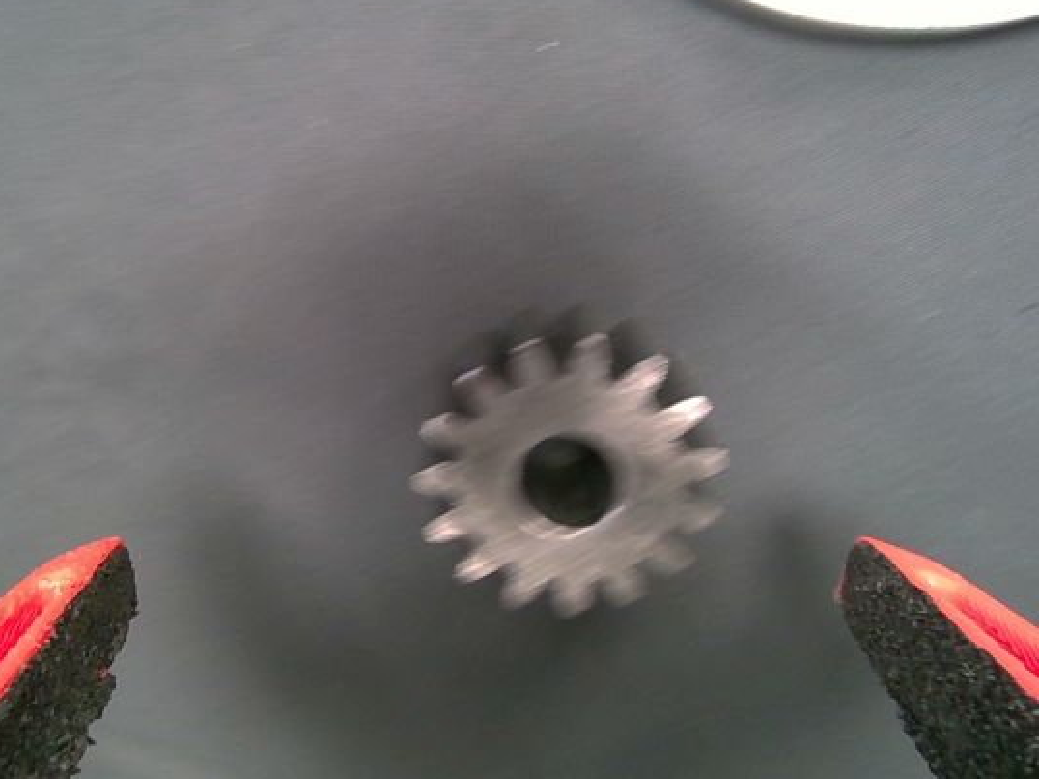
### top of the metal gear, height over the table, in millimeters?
21

